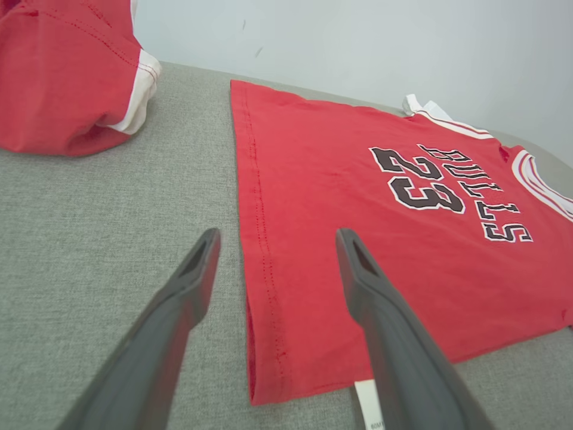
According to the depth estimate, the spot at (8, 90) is 0.175 metres from the camera.
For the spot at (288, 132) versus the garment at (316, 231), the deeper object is the spot at (288, 132).
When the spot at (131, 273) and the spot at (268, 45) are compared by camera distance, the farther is the spot at (268, 45).
